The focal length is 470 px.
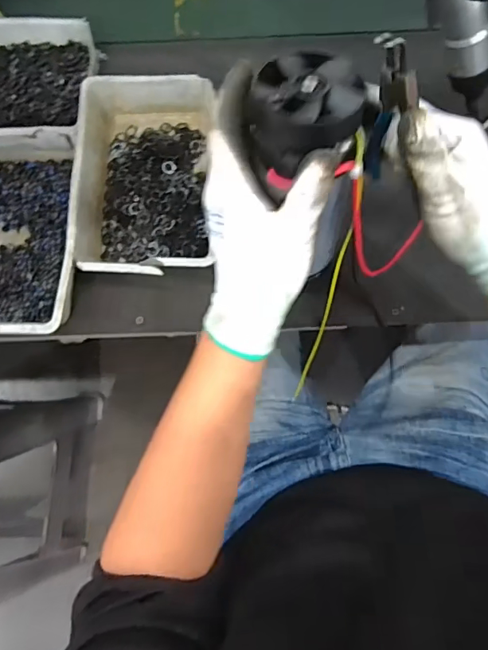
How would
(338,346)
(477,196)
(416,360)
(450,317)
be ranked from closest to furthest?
(477,196) < (450,317) < (416,360) < (338,346)

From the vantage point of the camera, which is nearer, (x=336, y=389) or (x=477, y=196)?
(x=477, y=196)

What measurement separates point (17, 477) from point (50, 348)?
310 millimetres

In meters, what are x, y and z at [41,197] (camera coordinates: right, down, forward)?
(-0.218, -0.141, 0.514)

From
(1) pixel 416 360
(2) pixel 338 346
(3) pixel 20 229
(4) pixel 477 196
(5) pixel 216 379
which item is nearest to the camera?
(4) pixel 477 196

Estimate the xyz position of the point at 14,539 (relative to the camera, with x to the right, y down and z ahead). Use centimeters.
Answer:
(-52.3, 47.7, 123.6)

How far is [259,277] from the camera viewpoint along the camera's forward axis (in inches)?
12.48

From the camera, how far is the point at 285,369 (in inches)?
25.82

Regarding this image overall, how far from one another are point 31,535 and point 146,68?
1.117 metres

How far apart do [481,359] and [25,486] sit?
109.9cm

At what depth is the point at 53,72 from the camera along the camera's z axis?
0.517 meters

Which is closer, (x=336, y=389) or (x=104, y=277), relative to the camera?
(x=104, y=277)

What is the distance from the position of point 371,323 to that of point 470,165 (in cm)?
20.3

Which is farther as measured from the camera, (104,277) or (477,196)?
(104,277)

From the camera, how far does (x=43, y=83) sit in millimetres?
518

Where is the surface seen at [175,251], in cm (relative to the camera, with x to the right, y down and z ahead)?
(-7.0, -7.9, 48.7)

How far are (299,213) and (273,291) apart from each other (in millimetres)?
59

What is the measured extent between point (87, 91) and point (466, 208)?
39.1cm

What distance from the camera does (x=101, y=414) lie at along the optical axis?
1.247m

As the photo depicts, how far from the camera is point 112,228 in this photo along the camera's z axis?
499 millimetres

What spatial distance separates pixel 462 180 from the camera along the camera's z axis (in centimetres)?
29.3

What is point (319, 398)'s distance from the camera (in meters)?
1.109

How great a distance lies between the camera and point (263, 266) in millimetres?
313
